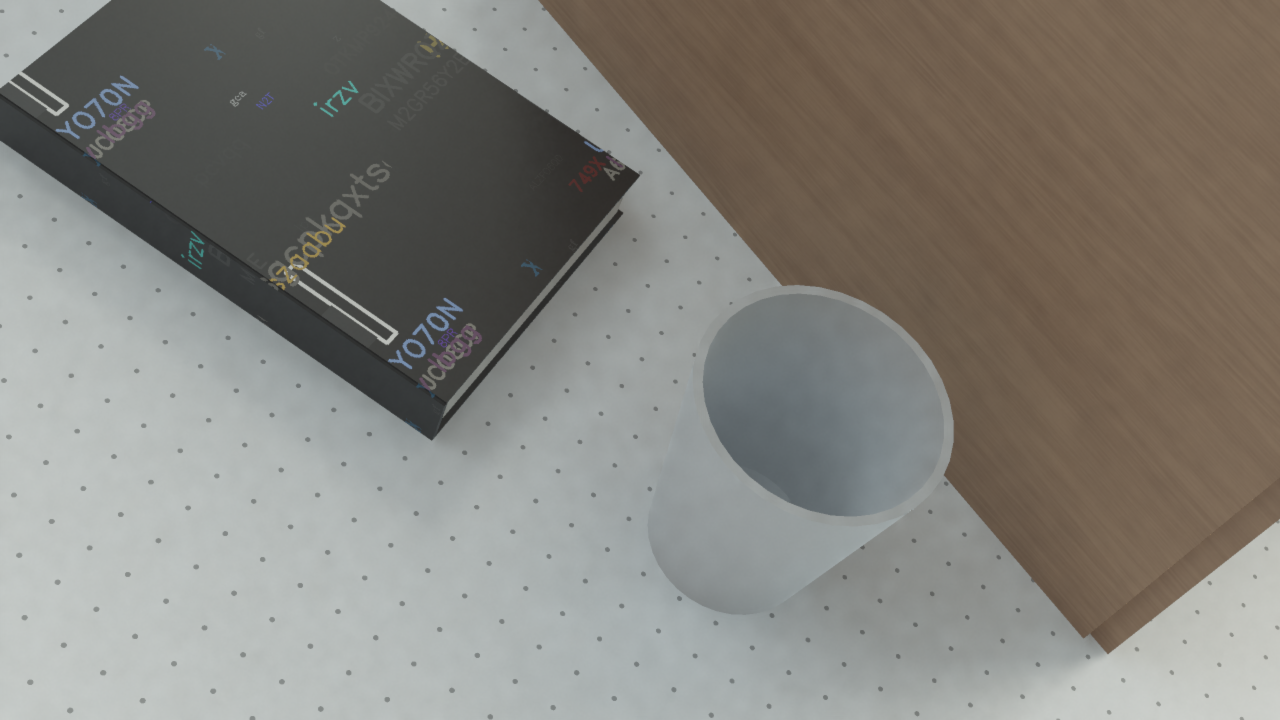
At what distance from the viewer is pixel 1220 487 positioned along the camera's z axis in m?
0.521

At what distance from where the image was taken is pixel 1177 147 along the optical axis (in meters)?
0.480

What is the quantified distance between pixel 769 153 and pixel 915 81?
0.081 m

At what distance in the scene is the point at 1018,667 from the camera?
0.586 m

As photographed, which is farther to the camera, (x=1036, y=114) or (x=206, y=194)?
(x=206, y=194)

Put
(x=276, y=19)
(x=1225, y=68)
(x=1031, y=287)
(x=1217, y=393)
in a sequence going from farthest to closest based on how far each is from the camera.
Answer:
(x=276, y=19) > (x=1031, y=287) > (x=1217, y=393) > (x=1225, y=68)

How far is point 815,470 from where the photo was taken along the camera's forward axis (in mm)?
577

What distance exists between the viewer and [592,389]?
598 mm

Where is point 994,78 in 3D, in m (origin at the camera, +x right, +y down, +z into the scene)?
(0.103, -0.082, 0.520)

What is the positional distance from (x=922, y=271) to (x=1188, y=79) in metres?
0.132

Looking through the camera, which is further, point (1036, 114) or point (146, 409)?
point (146, 409)

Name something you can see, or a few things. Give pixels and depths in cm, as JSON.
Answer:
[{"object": "cup", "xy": [803, 437], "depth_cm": 57.4}]

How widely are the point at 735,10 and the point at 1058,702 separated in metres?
0.252

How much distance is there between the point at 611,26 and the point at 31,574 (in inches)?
11.18

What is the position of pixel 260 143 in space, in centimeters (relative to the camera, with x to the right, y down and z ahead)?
(-12.4, -7.1, 58.4)

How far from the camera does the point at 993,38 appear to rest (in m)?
0.514

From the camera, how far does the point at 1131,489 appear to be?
550mm

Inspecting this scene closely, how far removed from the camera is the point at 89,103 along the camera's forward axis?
0.574 m
